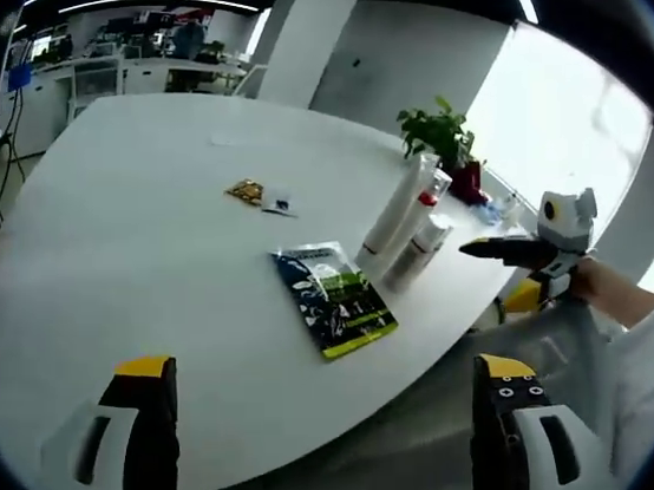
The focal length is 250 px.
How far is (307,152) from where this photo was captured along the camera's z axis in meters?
0.659

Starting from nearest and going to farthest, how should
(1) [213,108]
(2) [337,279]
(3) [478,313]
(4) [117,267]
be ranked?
(4) [117,267] < (2) [337,279] < (3) [478,313] < (1) [213,108]

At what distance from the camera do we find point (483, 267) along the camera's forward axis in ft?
1.844

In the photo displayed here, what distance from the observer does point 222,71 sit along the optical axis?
1.895 meters

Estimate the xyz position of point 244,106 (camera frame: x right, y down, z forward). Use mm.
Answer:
(-330, -559, 863)

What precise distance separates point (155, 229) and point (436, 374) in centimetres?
41.7

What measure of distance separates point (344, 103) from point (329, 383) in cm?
356.0

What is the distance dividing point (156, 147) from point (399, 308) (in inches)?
22.07

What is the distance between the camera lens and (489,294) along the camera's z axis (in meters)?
0.468

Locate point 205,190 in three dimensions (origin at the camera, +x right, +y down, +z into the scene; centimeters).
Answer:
(-19.7, -8.9, 36.8)

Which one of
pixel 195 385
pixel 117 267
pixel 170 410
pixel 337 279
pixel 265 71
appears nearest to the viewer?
pixel 170 410

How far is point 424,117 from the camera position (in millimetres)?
933

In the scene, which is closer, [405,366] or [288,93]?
[405,366]

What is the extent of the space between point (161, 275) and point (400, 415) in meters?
0.303

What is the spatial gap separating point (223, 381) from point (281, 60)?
118.42 inches

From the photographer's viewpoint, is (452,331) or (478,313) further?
(478,313)

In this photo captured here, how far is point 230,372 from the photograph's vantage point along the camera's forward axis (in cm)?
18.9

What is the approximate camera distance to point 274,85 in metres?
2.413

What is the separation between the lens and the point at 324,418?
18.6cm

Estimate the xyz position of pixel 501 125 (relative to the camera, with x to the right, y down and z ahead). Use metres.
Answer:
(1.691, -1.164, 1.790)

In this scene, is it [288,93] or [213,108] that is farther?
[288,93]

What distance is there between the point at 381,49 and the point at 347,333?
3486 mm

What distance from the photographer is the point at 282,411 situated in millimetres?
179
